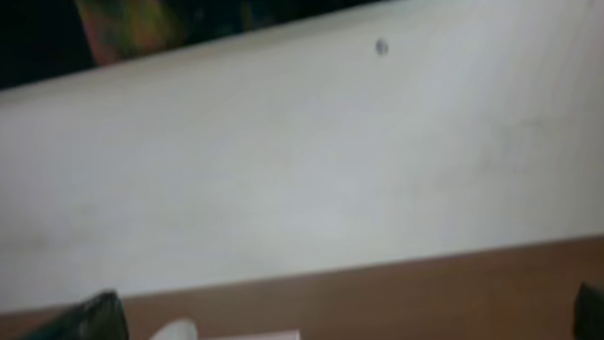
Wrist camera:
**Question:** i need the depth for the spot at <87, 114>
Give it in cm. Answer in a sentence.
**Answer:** From where the picture was taken, the spot at <87, 114> is about 71.0 centimetres away.

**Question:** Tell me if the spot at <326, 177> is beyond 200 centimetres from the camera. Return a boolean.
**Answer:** false

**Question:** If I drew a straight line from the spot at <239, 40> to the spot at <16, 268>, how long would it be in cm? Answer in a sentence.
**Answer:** As the crow flies, the spot at <239, 40> to the spot at <16, 268> is 59.9 centimetres.

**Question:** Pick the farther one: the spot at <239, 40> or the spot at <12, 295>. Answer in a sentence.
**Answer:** Checking the spot at <239, 40> against the spot at <12, 295>, the farther from the camera turns out to be the spot at <12, 295>.

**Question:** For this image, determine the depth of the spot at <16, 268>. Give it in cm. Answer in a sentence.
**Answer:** Measured from the camera, the spot at <16, 268> is 83.4 centimetres away.

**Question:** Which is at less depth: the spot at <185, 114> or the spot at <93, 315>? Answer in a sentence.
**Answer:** The spot at <185, 114> and the spot at <93, 315> differ in depth, and the closer of them is the spot at <93, 315>.

